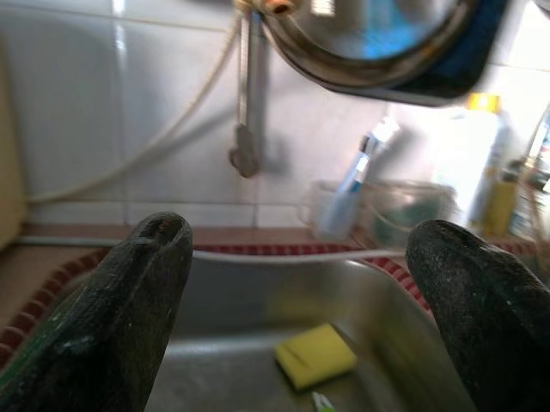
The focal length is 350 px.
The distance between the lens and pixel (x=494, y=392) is 67 mm.
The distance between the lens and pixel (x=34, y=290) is 336 mm.
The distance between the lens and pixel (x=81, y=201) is 469 mm.
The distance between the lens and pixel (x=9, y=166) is 394 mm.
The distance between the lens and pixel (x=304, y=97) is 481 mm.
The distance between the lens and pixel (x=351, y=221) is 494 mm.
